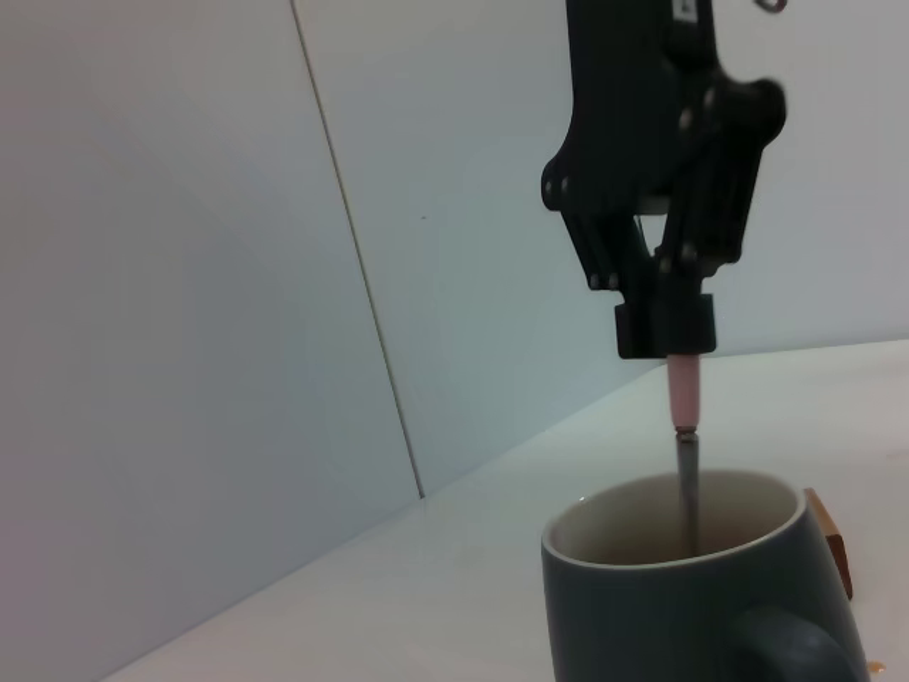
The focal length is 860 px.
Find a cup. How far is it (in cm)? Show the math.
Pixel: (753, 610)
Edge pixels: (544, 576), (838, 576)
Apparent span = 838 − 544 = 294 px
Physical span ≈ 7.8 cm
Distance from the camera = focal length × physical span / apparent span = 860 × 7.8 / 294 = 22.8 cm
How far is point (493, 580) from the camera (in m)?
0.475
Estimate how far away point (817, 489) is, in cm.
48.3
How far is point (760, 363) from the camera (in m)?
0.818
